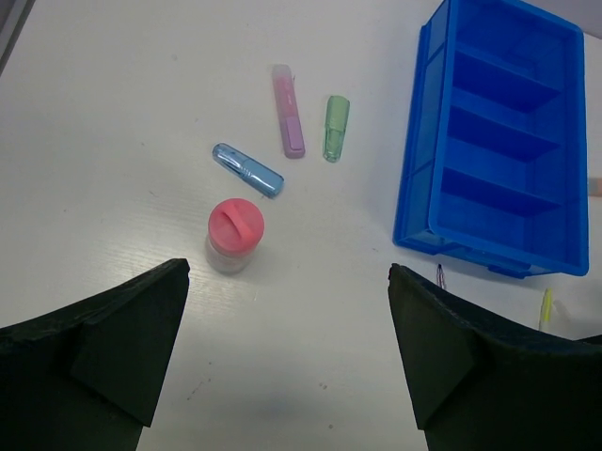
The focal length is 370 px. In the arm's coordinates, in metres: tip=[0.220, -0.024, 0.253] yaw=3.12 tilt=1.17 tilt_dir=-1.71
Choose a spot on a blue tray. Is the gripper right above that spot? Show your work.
Blue tray: at (494, 190)
Where the gripper would land: (233, 306)
Gap right in the image ≈ 0.293 m
Gap up in the image ≈ 0.137 m
Image right, in the arm's axes = (cos(yaw), sin(yaw)) = (cos(3.12), sin(3.12)) = (-1.000, 0.022)
Image up, in the arm's axes = (-sin(yaw), cos(yaw)) = (-0.022, -1.000)
Move = gap right × image right + gap up × image up = 0.293 × (-1.000, 0.022) + 0.137 × (-0.022, -1.000) = (-0.296, -0.131) m
Goal = tip + move = (0.220, -0.024) + (-0.296, -0.131) = (-0.076, -0.155) m
Distance to move = √((-0.296)² + (-0.131)²) = 0.324 m
Lined up (within 0.02 m)? 0.324 ≥ 0.02, so no
